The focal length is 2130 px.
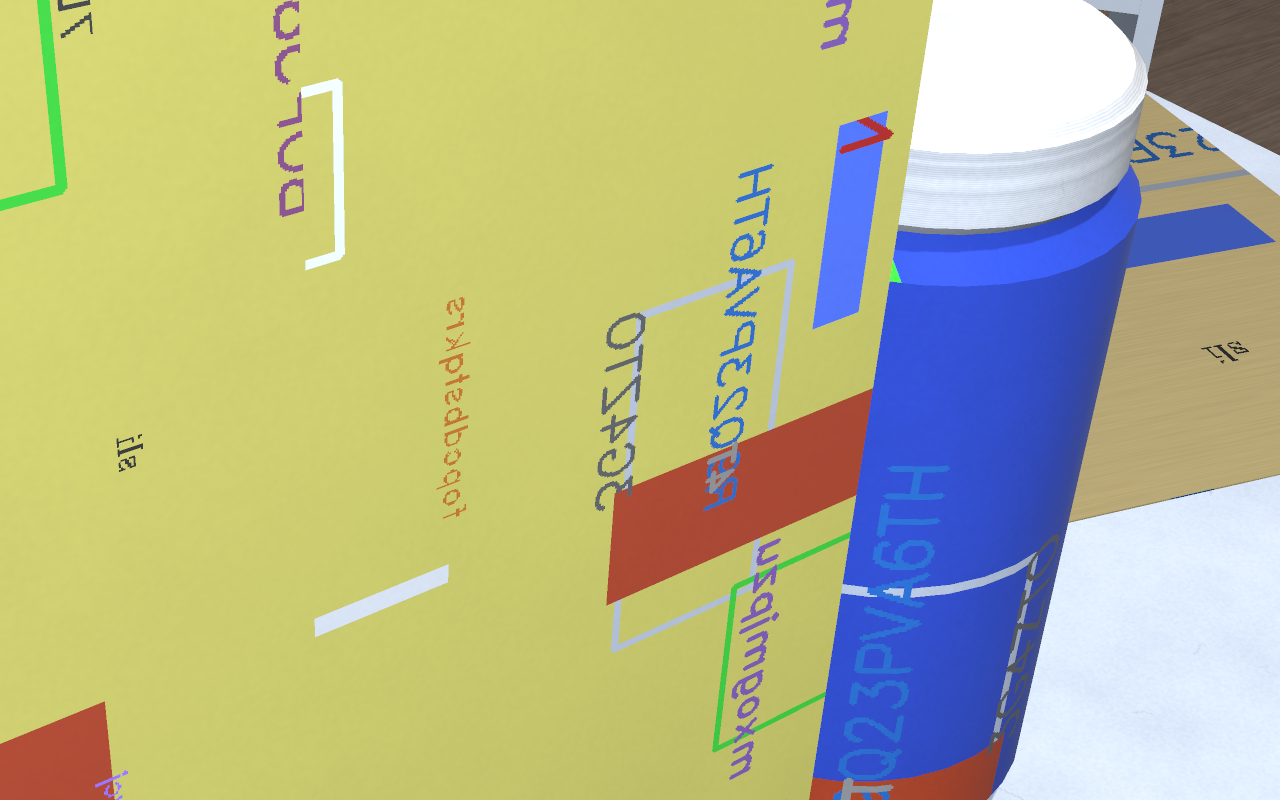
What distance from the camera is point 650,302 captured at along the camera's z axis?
204mm

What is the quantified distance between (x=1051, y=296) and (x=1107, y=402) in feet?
0.58

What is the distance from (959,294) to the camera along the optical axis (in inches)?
10.94

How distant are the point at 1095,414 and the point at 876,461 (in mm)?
170

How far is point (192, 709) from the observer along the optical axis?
19.2cm

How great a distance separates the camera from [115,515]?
17.5 centimetres

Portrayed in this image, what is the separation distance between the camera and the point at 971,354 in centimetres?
28.4

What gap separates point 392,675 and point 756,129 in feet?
0.21

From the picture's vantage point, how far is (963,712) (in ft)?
1.07

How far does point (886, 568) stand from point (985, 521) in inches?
0.61

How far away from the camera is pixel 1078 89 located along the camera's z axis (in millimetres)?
282

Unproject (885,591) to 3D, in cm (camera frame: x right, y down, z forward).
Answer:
(3.5, 2.7, 30.6)

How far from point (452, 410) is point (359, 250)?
0.02 m

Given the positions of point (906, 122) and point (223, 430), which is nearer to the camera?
point (223, 430)

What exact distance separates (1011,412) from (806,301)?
8.2 centimetres

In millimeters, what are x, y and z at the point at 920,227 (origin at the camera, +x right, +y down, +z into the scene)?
(36, -22, 275)

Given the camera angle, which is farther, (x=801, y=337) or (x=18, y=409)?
(x=801, y=337)

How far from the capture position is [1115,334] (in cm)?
47.8

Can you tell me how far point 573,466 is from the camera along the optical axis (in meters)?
0.21

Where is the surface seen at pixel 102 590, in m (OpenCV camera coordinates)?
(-0.045, 0.016, 0.179)
